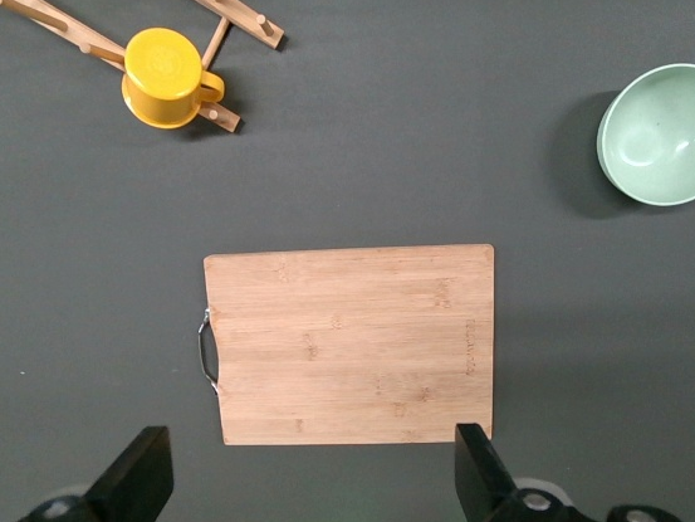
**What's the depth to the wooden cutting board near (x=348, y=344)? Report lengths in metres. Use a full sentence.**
Relative to the camera, the wooden cutting board near (x=348, y=344) sits at a depth of 0.571 m.

